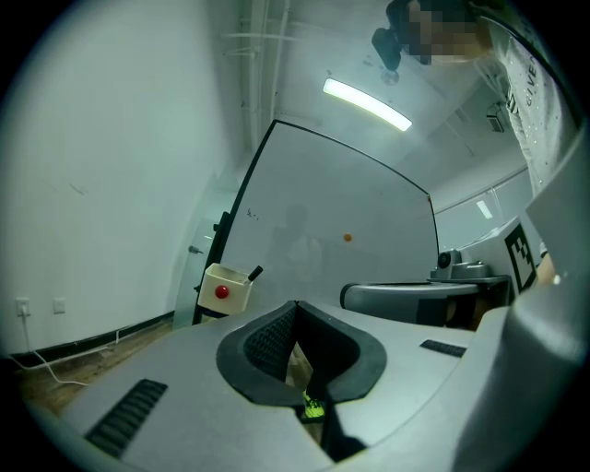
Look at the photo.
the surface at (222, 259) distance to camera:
0.408 m
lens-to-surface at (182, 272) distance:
1.681 m
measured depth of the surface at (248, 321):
0.076 m
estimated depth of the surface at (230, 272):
0.360 m
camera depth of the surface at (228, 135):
1.727 m
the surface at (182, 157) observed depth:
1.108 m
